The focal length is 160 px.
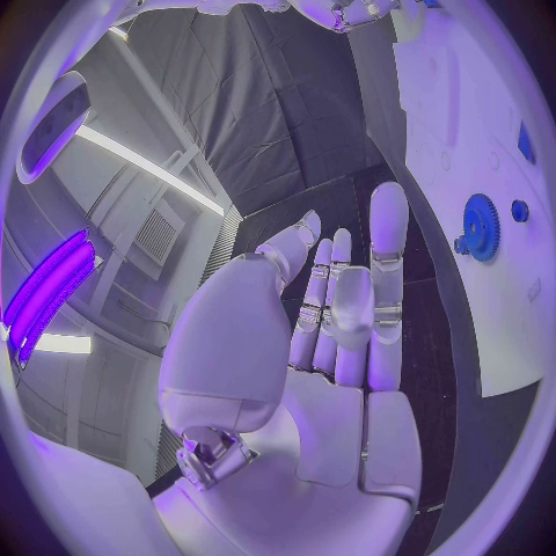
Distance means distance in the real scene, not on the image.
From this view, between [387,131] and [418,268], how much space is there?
51.1 centimetres

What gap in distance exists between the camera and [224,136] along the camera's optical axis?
965mm

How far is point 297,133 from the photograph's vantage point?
0.89 m

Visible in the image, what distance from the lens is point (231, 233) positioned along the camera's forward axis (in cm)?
145.8

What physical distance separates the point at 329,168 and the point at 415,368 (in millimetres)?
1093

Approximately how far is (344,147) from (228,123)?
0.83 meters

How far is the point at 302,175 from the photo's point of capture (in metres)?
1.09

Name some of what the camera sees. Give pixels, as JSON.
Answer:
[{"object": "gear", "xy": [481, 226]}]

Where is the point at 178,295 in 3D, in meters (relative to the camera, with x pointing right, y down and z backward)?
(-1.079, 0.143, -1.469)

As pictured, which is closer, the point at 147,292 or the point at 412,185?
the point at 412,185

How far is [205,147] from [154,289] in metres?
1.22

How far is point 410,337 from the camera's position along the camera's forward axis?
480 millimetres

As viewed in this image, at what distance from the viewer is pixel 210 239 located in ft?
6.16

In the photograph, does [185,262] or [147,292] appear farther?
[185,262]

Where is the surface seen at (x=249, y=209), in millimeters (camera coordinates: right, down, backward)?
(-290, -524, -1403)

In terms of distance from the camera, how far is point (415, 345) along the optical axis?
0.46 metres

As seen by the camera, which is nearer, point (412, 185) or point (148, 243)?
point (412, 185)

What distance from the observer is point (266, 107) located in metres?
0.80
